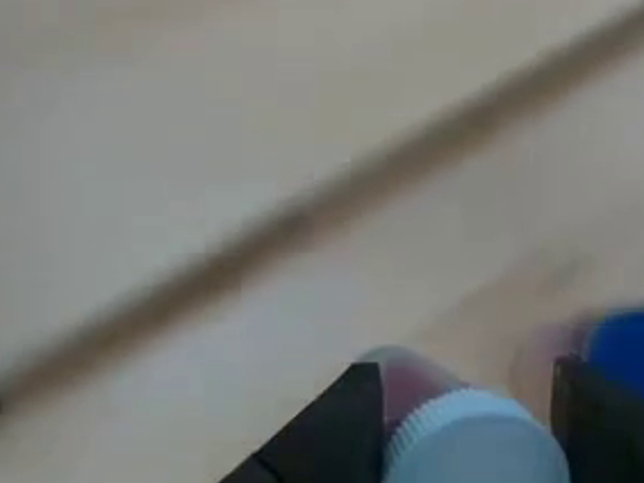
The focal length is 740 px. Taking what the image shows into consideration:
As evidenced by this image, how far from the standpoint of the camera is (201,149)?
0.20m

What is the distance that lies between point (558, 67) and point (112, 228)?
16.9 cm

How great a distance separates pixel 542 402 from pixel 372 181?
0.310 feet

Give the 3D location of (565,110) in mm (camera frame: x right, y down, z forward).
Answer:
(89, -48, 264)

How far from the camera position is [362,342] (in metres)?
0.24

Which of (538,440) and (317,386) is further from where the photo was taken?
(317,386)

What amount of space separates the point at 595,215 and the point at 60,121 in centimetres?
17.6

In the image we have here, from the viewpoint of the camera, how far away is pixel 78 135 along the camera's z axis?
200mm

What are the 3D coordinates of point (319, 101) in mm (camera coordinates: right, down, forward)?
(0, -39, 207)

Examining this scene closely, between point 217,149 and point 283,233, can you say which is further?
point 283,233

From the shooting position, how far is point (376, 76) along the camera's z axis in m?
0.21

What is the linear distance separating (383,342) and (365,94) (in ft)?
0.27

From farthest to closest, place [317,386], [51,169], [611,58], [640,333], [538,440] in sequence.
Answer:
[611,58], [317,386], [51,169], [640,333], [538,440]

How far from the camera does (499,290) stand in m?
0.25

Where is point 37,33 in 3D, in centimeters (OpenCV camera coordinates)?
(-7.5, -5.5, 20.5)

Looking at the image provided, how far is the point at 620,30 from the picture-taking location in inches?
10.71

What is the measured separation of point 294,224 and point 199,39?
67 mm

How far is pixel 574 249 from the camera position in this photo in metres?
0.25

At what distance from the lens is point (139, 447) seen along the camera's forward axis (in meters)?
0.23

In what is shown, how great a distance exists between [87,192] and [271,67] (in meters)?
0.06

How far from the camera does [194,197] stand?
0.20 metres

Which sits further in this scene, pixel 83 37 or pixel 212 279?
pixel 212 279

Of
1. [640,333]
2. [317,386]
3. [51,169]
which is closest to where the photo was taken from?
[640,333]
